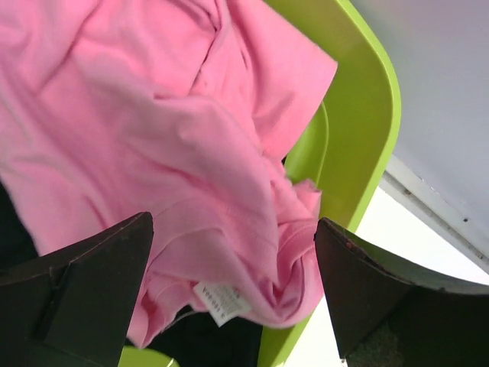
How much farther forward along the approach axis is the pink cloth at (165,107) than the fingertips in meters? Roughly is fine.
0.05
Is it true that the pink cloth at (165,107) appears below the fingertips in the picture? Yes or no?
No.
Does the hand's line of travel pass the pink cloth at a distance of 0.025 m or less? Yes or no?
No.
